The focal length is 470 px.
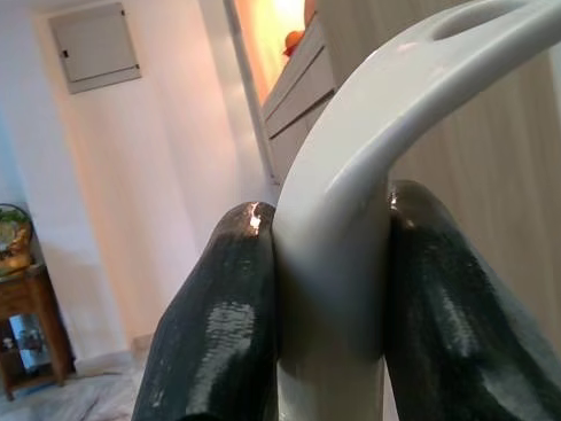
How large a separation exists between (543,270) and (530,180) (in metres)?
0.199

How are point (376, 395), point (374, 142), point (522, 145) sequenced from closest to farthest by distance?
point (374, 142), point (376, 395), point (522, 145)

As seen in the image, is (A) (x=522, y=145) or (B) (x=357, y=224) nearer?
(B) (x=357, y=224)

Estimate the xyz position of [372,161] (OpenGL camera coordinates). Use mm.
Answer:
(13, 7, -66)

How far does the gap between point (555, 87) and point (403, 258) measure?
1.091 metres

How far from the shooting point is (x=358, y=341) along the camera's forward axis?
0.079m

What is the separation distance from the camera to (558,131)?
98.1 centimetres

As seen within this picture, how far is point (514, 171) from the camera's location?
98.7cm

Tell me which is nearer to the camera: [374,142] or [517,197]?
[374,142]

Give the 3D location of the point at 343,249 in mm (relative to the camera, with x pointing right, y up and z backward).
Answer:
(9, -6, -70)

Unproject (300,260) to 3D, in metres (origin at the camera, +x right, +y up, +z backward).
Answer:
(0.003, -0.008, -0.072)

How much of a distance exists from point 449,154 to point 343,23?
1.114 feet

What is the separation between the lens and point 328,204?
68 mm

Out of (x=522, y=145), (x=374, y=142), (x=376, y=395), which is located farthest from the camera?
(x=522, y=145)

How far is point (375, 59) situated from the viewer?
0.255ft

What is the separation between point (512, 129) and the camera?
0.973 metres

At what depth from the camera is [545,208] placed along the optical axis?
3.301 feet

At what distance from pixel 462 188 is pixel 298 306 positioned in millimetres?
979

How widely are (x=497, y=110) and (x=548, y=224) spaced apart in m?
0.271

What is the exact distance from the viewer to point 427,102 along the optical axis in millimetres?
63

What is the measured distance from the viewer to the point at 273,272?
0.233 feet

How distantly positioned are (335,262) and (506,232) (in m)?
1.046
